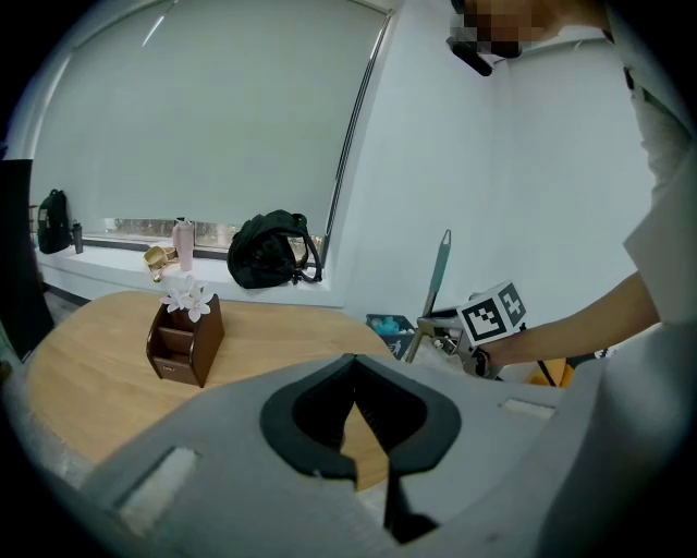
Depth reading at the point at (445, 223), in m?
About 0.929 metres

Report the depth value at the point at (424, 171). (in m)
About 0.762 metres

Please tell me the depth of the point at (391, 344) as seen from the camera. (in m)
About 0.805 metres

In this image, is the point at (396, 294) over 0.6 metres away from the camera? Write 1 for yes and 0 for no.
1

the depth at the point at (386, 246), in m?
About 0.861 metres

